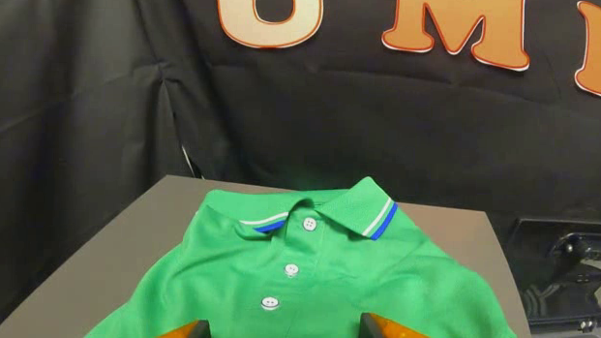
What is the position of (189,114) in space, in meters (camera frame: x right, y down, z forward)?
(-0.379, -0.221, 1.034)

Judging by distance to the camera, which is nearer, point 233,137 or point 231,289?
point 231,289

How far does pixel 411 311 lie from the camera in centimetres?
17.3

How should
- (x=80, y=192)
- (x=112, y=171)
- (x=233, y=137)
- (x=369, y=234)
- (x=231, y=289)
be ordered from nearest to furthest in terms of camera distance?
(x=231, y=289) < (x=369, y=234) < (x=80, y=192) < (x=112, y=171) < (x=233, y=137)

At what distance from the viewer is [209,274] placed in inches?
8.22

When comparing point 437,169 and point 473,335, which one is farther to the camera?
point 437,169

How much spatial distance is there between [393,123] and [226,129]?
0.54 meters

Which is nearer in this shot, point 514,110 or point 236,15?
point 514,110

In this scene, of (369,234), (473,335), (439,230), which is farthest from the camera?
(439,230)

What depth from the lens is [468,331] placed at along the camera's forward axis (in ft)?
0.49

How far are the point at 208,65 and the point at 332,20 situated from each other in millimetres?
414

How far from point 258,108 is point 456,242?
0.78 m

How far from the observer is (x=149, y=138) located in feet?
3.13

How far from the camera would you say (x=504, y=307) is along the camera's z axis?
194 mm

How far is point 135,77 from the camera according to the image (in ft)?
2.77

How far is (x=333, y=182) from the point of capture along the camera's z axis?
1000mm

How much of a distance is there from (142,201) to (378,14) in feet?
2.36

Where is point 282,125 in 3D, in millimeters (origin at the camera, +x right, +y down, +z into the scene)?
(-55, -152, 952)

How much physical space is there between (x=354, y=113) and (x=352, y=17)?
0.30 m

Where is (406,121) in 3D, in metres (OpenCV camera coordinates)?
(0.290, -0.152, 0.825)

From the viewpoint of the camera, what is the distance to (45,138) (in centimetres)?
62.5

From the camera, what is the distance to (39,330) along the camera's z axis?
16.6 cm

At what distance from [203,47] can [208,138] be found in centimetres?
36.8
